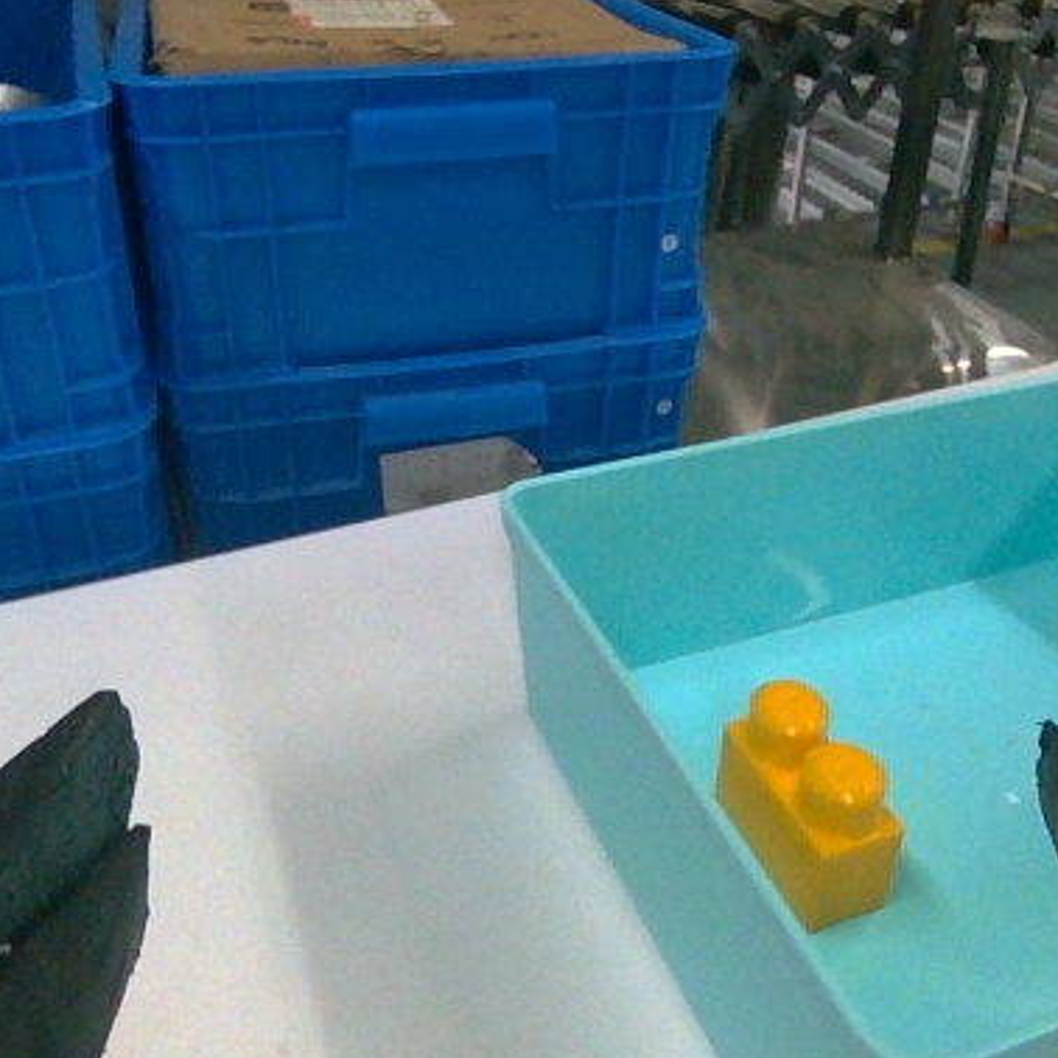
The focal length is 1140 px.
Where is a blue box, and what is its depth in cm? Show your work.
Position in the image: (342, 214)
Edges: (138, 178), (706, 162)
Size in the image = sqrt((706 - 138)^2 + (178 - 162)^2) = 568 px
Actual size: about 29.9 cm
Distance = focal length * actual size / size in the image = 1140 * 29.9 / 568 = 60.0 cm
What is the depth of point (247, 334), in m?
0.590
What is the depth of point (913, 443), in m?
0.471
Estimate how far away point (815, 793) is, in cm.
34.3
